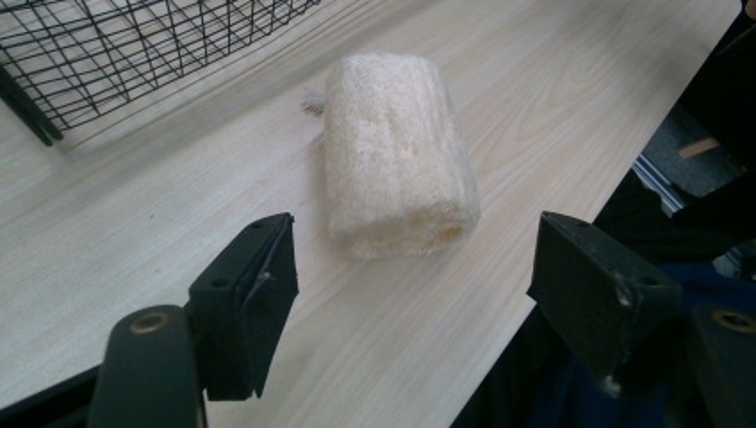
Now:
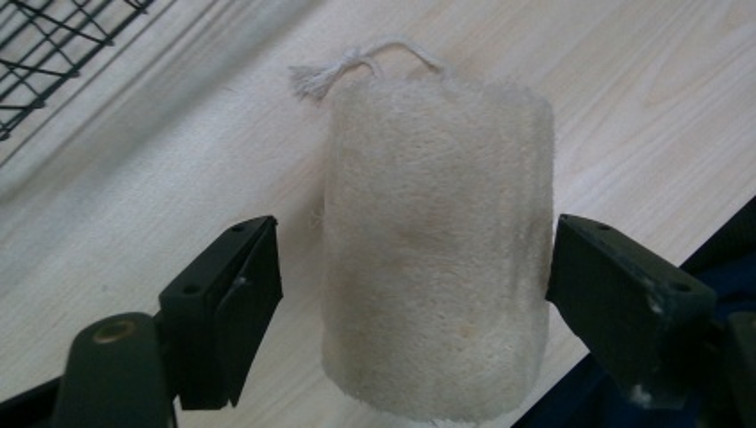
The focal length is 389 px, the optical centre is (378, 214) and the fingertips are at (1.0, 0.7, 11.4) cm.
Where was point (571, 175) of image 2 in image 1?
[483, 174]
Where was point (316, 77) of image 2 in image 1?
[318, 98]
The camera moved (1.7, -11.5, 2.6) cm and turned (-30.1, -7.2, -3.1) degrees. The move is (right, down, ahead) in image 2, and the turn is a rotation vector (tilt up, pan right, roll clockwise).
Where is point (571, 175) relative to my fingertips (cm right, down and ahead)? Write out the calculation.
In image 1: (483, 174)
Lens distortion: small
Without the rotation = (483, 174) rotated by (30.1, 7.2, 3.1) degrees = (580, -68)
Parallax in y = -68 - 175 = -243 px
Pixels from centre = -68 - 214 = -282 px
Depth = (focal length * move down - pixels from centre * move ahead) / parallax = (389 * (-11.5) - (-282) * 2.6) / (-243) = (-4473.5 - (-733.2)) / (-243) = -3740.3 / (-243) = 15.4 cm
Right of the camera = (x - centre x) * depth / focal length = (571 - 378) * 15.4 / 389 = 7.6 cm
Down from the camera = (y - centre y) * depth / focal length = (175 - 214) * 15.4 / 389 = -1.5 cm
Offset = (right, down, depth) - fingertips = (7.6, -1.5, 15.4) - (1.0, 0.7, 11.4) = (6.6, -2.2, 4.0) cm
Between the fingers? no
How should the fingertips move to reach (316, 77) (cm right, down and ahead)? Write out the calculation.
In image 1: (318, 98)
Lens distortion: small
Without the rotation = (318, 98) rotated by (30.1, 7.2, 3.1) degrees = (371, -198)
Parallax in y = -198 - 77 = -275 px
Pixels from centre = -198 - 214 = -412 px
Depth = (focal length * move down - pixels from centre * move ahead) / parallax = (389 * (-11.5) - (-412) * 2.6) / (-275) = (-4473.5 - (-1071.2)) / (-275) = -3402.3 / (-275) = 12.4 cm
Right of the camera = (x - centre x) * depth / focal length = (316 - 378) * 12.4 / 389 = -2.0 cm
Down from the camera = (y - centre y) * depth / focal length = (77 - 214) * 12.4 / 389 = -4.4 cm
Offset = (right, down, depth) - fingertips = (-2.0, -4.4, 12.4) - (1.0, 0.7, 11.4) = (-3.0, -5.1, 1.0) cm
Between the fingers? no
